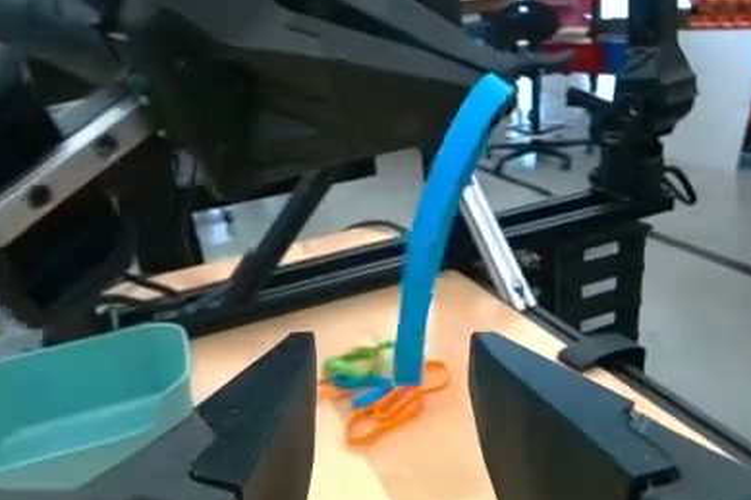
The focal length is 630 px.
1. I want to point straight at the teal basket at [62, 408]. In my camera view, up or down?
Down
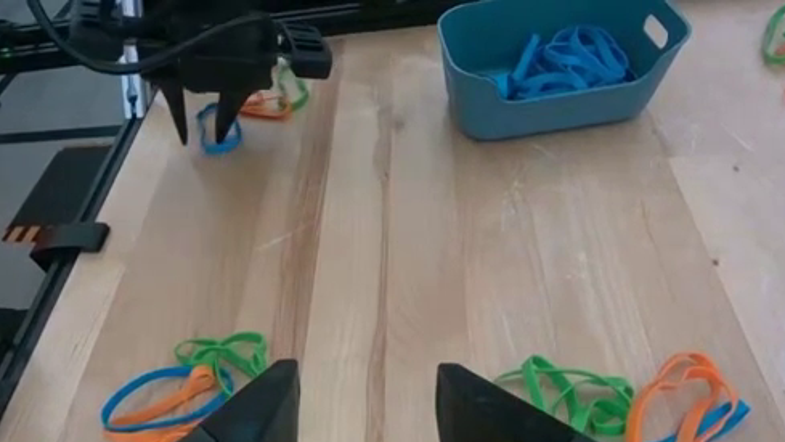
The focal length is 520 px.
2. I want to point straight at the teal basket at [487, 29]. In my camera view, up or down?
Up
